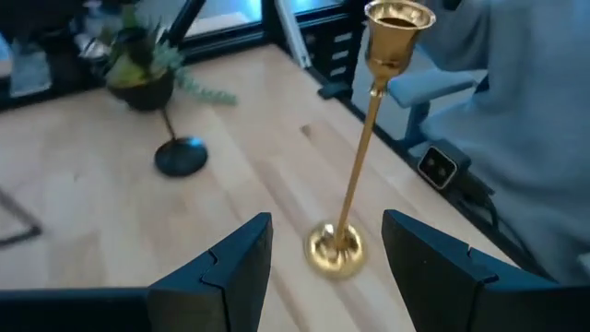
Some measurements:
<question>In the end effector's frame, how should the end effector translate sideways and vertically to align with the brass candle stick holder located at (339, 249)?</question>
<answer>right 3 centimeters, down 13 centimeters</answer>
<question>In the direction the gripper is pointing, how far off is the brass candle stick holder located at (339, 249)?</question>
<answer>16 centimeters</answer>
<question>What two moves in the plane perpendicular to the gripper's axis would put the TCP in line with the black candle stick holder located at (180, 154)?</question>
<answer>left 16 centimeters, down 6 centimeters</answer>
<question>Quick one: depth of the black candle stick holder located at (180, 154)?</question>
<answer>39 centimeters</answer>
